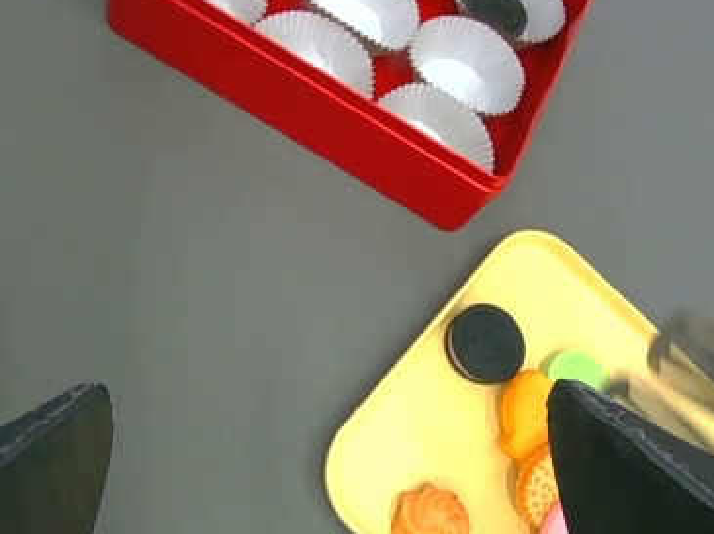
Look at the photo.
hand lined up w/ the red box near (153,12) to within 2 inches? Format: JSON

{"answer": false}

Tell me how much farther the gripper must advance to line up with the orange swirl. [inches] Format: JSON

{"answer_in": 3.3}

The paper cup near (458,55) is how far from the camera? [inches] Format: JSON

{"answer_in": 19.1}

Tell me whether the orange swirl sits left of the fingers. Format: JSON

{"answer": false}

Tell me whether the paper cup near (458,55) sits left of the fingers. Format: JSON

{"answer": false}

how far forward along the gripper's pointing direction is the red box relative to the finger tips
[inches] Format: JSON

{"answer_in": 11.8}

